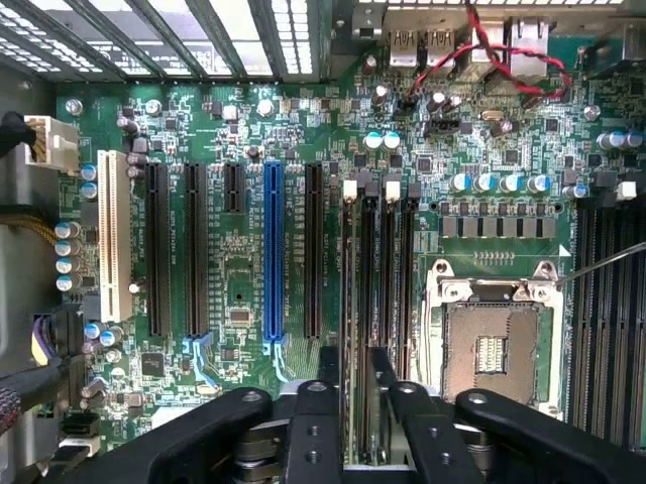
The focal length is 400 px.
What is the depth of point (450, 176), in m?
0.209
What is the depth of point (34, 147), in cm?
17.6
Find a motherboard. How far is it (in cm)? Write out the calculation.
Location: (265, 226)
Endpoints: (61, 276), (577, 240)
Apparent span = sqrt((577 - 61)**2 + (276 - 240)**2) = 517 px
True span ~ 27.2 cm
Distance = focal length * true span / apparent span = 400 * 27.2 / 517 = 21.0 cm
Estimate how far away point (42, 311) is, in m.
0.204
